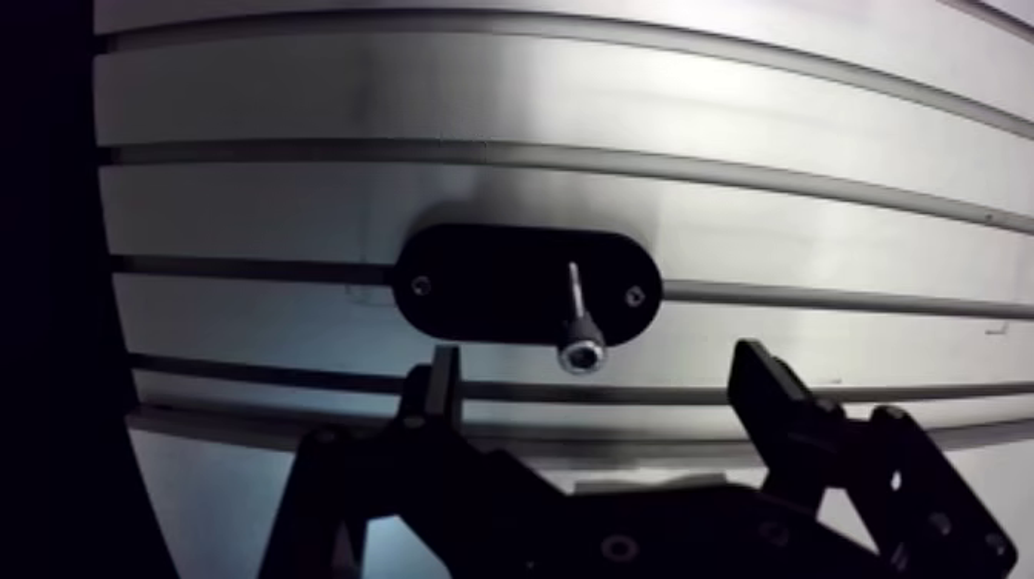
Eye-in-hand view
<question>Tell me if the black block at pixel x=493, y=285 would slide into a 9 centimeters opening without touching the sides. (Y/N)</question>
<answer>Y</answer>
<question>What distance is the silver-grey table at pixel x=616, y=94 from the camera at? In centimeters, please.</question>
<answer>20.7 centimeters</answer>
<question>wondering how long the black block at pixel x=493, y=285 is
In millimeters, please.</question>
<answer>106 millimeters</answer>
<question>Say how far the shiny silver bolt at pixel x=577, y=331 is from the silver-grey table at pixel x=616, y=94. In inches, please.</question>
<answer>3.6 inches</answer>
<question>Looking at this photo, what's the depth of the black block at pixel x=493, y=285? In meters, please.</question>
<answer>0.219 meters</answer>
